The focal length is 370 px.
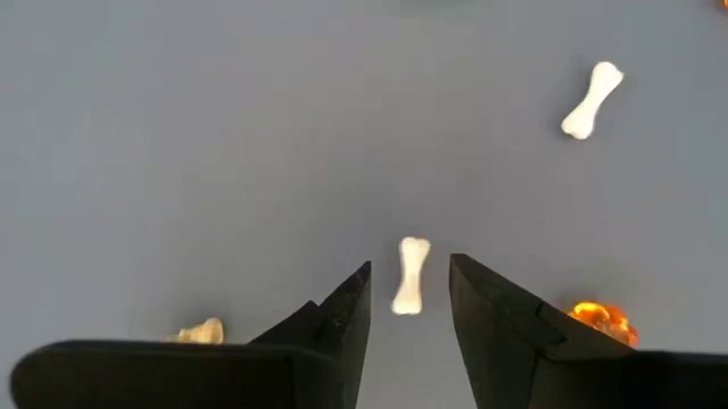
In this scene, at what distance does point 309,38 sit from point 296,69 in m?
0.011

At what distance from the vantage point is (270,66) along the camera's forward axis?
0.114 meters

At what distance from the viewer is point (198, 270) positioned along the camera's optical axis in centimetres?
11.7

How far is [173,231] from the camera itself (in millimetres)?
116

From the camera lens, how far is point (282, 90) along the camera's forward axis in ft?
0.376

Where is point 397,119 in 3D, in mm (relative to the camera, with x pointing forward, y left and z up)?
(116, -10, 28)

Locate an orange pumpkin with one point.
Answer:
(601, 320)

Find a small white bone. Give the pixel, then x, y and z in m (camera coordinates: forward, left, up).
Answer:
(411, 274), at (0.119, -0.014, -0.021)

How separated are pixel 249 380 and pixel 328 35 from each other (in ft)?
0.346

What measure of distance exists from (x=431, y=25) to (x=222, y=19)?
6.5 cm

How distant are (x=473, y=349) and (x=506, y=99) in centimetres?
7.7

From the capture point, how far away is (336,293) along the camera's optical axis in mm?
78

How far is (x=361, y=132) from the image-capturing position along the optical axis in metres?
0.116

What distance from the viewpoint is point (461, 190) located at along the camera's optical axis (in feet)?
0.389

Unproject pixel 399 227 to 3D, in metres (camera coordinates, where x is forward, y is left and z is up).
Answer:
(0.119, -0.010, -0.006)

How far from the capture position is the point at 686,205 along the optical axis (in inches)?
4.79
